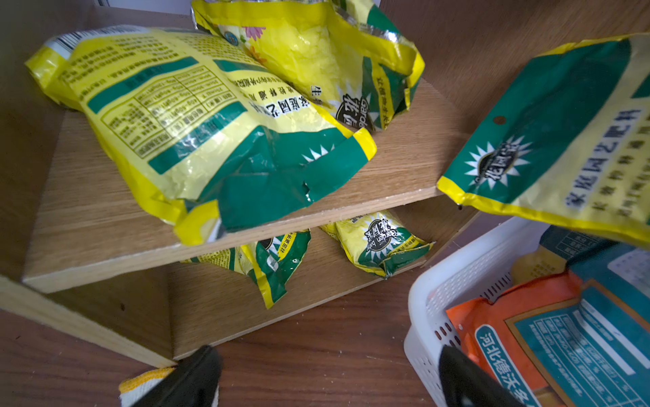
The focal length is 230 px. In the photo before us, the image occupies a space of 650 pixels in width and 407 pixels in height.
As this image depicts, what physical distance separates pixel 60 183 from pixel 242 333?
174mm

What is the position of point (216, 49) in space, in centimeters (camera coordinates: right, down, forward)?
(-5.9, -8.5, 12.2)

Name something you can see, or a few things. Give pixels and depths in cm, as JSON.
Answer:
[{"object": "flat bag", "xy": [197, 140], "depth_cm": 9.8}, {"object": "bottom-tier bags", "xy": [380, 246], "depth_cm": 26.6}]

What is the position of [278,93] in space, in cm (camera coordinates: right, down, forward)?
(-2.7, -6.6, 12.9)

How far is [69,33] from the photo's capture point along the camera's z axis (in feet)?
0.335

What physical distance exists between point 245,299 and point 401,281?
195 millimetres

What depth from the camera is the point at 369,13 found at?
113 millimetres

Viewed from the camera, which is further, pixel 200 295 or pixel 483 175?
pixel 200 295

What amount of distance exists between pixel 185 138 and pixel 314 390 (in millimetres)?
227

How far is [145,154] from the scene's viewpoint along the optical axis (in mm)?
90

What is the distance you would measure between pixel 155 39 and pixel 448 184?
18.0 centimetres

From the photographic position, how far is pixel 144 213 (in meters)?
0.100

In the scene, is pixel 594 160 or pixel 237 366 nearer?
pixel 594 160

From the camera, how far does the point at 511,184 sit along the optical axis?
0.445ft

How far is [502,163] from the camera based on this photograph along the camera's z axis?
144mm

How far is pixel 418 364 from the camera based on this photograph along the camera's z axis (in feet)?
0.731

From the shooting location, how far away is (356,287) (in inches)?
10.66

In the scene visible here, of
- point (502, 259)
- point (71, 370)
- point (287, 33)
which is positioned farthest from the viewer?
point (502, 259)
